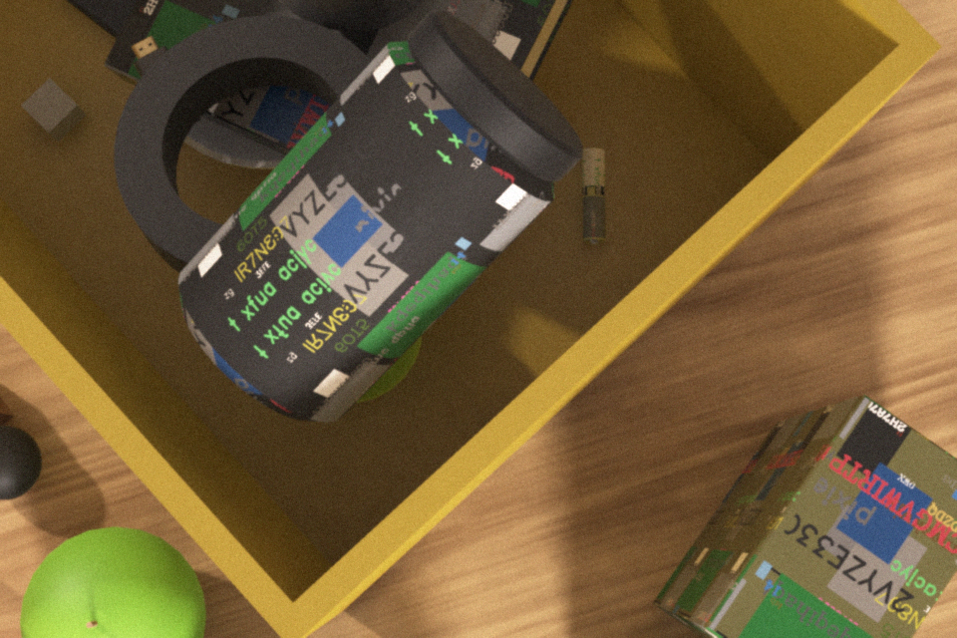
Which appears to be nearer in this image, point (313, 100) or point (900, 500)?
point (900, 500)

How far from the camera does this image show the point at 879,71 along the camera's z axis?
56.5 centimetres

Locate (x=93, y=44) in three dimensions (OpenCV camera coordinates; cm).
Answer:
(-18.4, -13.1, 78.8)

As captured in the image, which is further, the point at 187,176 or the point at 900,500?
the point at 187,176

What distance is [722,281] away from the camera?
778 mm

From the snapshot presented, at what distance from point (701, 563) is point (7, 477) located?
30.8cm

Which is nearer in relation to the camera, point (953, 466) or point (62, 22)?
point (953, 466)

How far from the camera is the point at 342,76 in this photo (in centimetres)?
66.7

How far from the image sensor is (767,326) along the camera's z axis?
776mm

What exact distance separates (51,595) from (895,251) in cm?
41.4

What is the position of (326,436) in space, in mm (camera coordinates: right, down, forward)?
(-71, 54, 766)

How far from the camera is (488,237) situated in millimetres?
564

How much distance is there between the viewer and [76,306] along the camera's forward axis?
0.686 meters

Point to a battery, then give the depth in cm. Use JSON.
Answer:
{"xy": [593, 195], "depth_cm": 76.9}

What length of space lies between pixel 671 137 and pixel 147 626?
329 millimetres

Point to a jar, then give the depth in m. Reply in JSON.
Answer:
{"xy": [377, 220], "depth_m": 0.551}

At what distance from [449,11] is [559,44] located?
10.7 cm

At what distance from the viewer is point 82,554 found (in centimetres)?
70.0

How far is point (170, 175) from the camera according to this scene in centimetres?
67.2
